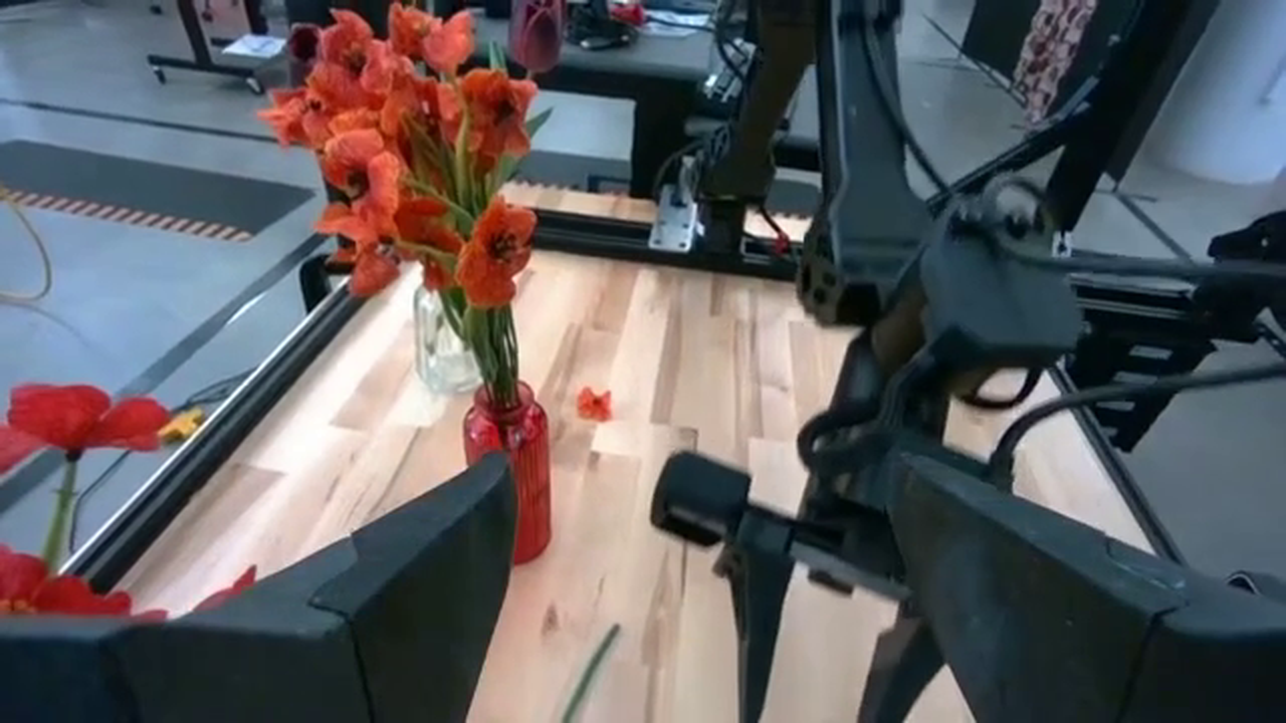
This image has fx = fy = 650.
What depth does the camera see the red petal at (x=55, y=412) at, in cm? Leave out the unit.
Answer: 14.9
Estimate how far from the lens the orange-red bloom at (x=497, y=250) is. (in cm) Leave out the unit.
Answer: 20.6
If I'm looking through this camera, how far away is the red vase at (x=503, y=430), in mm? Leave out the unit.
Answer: 388
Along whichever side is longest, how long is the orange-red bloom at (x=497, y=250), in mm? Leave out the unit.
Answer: 34
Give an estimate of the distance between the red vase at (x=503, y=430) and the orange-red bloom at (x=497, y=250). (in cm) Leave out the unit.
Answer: 20.0
